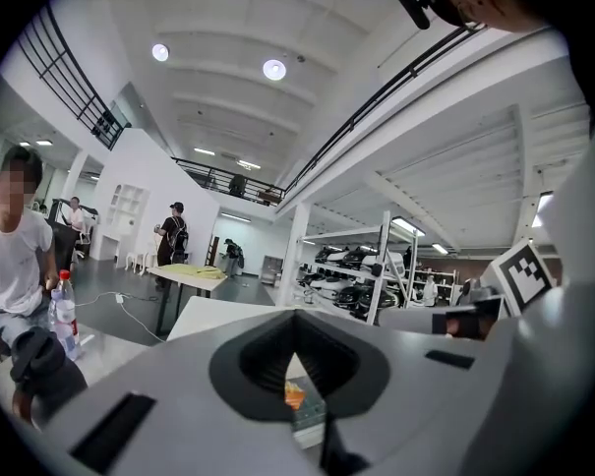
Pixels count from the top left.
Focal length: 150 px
Between point column 272, row 111 and point column 172, row 272, the one lying at greater depth is point column 272, row 111.
Between point column 209, row 203 and point column 361, row 292, the one lying at greater depth is point column 209, row 203.
Between point column 409, row 144 and point column 331, row 198, the one lying at greater depth is point column 331, row 198.
In this image, the depth of point column 355, row 306 is roughly 1.3 m.
